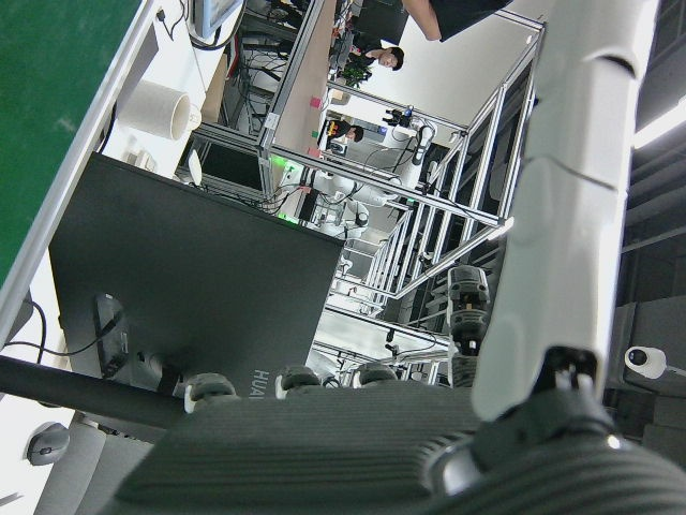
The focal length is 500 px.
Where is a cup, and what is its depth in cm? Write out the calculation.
Location: (158, 109)
Endpoints: (153, 134), (168, 88)
Size in pixels = sqrt((168 - 153)^2 + (134 - 88)^2) = 48 px
Real size: about 7.9 cm
Distance = focal length * real size / size in pixels = 500 * 7.9 / 48 = 82.3 cm
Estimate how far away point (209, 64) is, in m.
1.177
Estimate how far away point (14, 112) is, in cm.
17.1
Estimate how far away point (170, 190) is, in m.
0.484
